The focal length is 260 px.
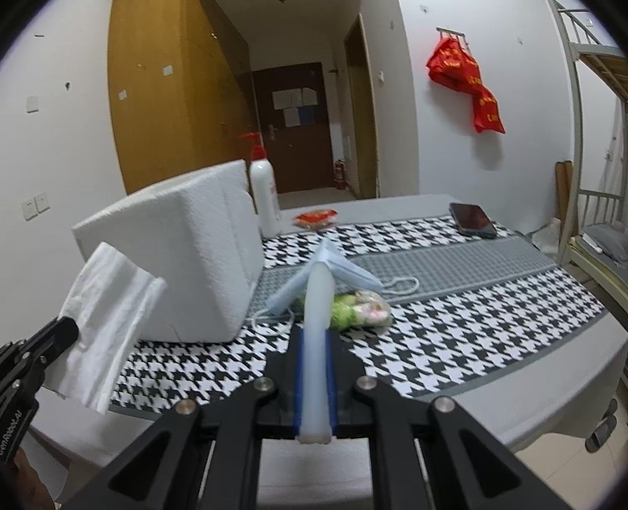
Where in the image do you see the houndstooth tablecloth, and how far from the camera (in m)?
(479, 330), 0.211 m

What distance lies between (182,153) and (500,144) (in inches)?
77.37

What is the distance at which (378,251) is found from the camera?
38.2 centimetres

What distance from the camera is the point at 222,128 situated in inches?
71.29

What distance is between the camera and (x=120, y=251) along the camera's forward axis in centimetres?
19.1

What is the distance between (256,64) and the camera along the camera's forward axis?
9.745 ft

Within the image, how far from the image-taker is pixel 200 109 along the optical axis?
1.360m

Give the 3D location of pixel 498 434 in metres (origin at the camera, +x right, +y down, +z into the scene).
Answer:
(0.137, 0.129, 0.114)

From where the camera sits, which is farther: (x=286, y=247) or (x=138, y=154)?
(x=138, y=154)

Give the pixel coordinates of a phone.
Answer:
(473, 219)

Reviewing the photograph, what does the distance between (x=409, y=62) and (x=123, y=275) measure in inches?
60.18

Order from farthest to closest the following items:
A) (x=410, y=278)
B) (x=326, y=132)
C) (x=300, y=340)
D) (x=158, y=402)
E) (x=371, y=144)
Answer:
(x=326, y=132) → (x=371, y=144) → (x=410, y=278) → (x=158, y=402) → (x=300, y=340)

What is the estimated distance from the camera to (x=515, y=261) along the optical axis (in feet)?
0.994

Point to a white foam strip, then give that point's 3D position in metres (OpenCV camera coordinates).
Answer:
[317,318], at (0.002, 0.031, 0.121)

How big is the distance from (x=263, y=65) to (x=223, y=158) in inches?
93.86

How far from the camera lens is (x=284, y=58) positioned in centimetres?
295.2

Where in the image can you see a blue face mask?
(334, 272)

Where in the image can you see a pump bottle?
[265,193]

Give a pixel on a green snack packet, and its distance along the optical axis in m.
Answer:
(355, 310), 0.226 m

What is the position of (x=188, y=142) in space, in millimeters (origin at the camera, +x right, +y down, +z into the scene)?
(-727, -667, 1259)

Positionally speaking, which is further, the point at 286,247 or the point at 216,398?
the point at 286,247

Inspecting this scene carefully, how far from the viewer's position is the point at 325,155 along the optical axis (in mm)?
3712

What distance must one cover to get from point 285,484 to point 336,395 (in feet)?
0.388
